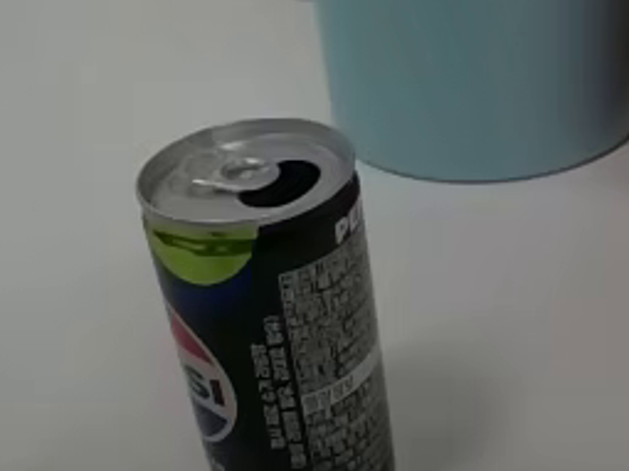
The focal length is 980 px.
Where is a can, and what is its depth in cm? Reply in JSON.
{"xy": [262, 260], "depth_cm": 21.2}
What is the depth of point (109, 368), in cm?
33.6
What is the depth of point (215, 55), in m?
0.586
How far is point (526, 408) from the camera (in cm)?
29.4
